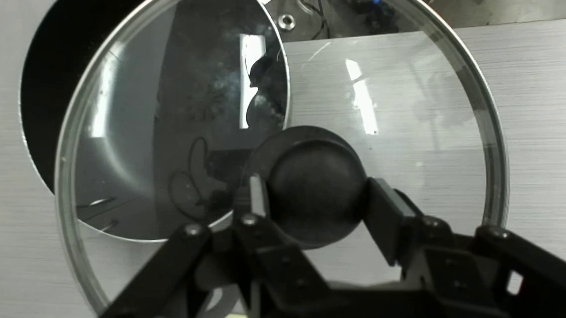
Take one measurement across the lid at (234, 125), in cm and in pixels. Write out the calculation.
Actual size: about 24.8 cm
Endpoints: (56, 164), (480, 73)
Size in pixels = sqrt((480 - 56)^2 + (164 - 73)^2) = 434 px
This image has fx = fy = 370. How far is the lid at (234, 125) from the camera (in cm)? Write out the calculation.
Depth = focal length * actual size / size in pixels = 370 * 24.8 / 434 = 21.1 cm
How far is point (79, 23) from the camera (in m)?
0.334
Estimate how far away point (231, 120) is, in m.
0.213
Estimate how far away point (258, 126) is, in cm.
21.4
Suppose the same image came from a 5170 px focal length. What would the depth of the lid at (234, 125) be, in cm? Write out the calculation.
Depth = focal length * actual size / size in pixels = 5170 * 24.8 / 434 = 295.4 cm
